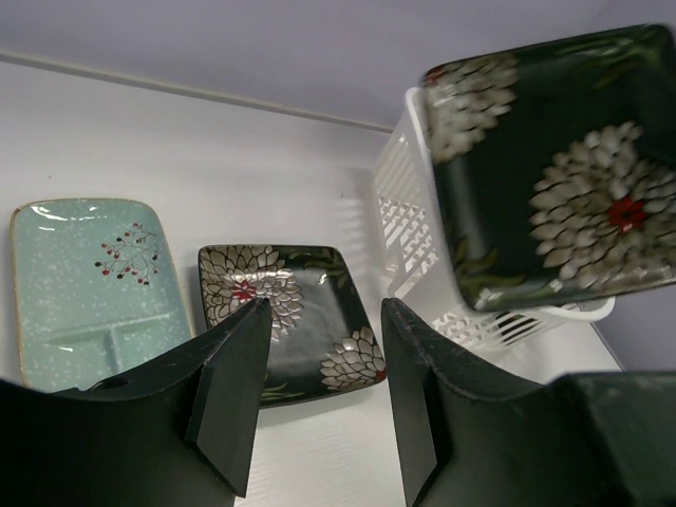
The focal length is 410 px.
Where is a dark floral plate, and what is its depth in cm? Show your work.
Location: (557, 190)
Edge pixels: (543, 43), (584, 299)
Size in the image = sqrt((584 - 543)**2 + (299 - 43)**2) = 259 px
Actual size ~ 19.1 cm
Depth = focal length * actual size / size in the image = 410 * 19.1 / 259 = 30.2 cm
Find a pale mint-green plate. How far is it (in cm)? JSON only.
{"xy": [101, 308], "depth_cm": 38.4}
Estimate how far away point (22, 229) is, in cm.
37.9
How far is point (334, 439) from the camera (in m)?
0.421
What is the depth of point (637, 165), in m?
0.299
